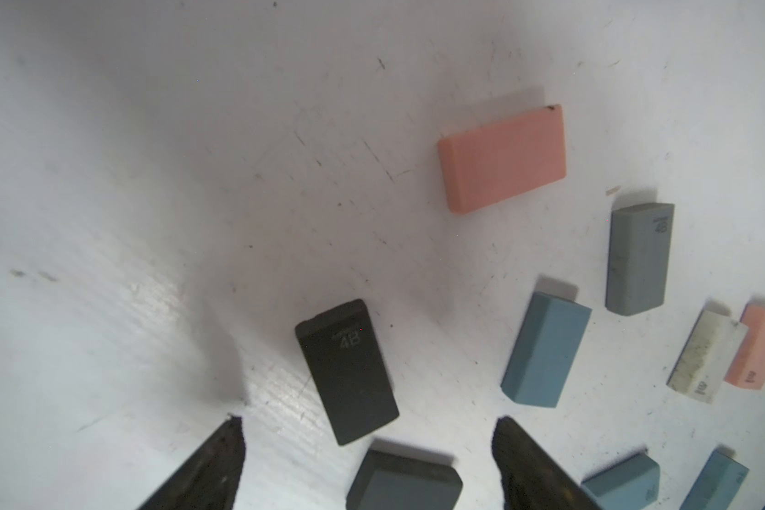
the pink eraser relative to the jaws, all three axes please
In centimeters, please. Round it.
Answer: 5 cm right, 7 cm up, 5 cm forward
